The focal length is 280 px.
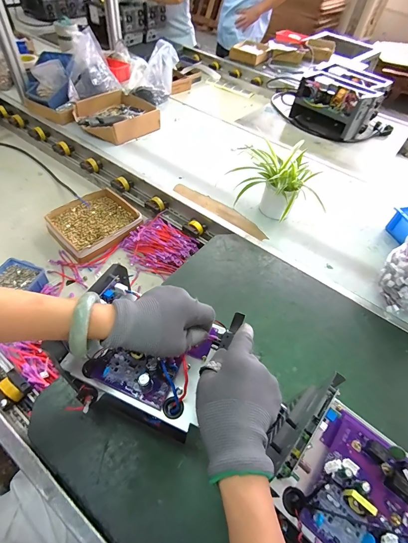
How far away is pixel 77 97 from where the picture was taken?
1.055 metres

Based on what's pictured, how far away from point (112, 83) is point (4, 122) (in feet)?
1.513

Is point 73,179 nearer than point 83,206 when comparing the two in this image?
No

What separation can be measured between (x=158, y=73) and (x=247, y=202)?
81.1 centimetres

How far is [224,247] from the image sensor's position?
0.715 m

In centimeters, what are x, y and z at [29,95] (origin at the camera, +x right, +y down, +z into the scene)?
(-64.1, -64.7, 104.3)

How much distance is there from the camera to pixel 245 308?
0.599 m

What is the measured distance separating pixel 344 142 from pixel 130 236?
935 millimetres

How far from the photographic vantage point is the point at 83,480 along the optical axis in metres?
0.413

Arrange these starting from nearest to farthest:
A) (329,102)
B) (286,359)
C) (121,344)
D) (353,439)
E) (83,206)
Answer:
1. (121,344)
2. (353,439)
3. (286,359)
4. (83,206)
5. (329,102)

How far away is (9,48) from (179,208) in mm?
855

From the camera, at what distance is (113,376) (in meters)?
0.364

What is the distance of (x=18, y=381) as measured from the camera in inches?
20.27

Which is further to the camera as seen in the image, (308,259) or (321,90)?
(321,90)

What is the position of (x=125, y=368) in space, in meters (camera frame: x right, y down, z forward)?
(-0.102, 0.127, 0.372)

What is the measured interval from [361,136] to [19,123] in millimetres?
1372

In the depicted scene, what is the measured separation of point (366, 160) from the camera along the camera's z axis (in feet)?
3.603

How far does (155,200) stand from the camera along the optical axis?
855 millimetres

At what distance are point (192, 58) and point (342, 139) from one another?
1105 mm

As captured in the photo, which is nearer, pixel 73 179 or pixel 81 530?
pixel 81 530

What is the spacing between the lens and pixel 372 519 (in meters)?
0.289

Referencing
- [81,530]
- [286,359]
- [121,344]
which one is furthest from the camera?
[286,359]

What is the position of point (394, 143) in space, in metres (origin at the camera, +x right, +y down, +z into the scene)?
(0.803, -0.542, 1.196)
